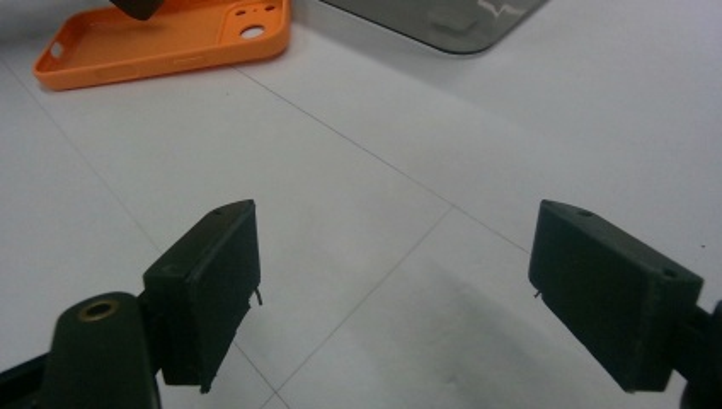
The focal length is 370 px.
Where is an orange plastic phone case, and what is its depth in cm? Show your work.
Pixel: (106, 48)
Opposite edges: (42, 55), (289, 18)
Apparent span = √((289 - 42)² + (55 - 18)²) = 250 px
Physical span ≈ 15.6 cm
Distance = focal length · physical span / apparent span = 370 · 15.6 / 250 = 23.1 cm
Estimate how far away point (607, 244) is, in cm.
7.1
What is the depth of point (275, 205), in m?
0.156
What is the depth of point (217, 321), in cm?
7.1
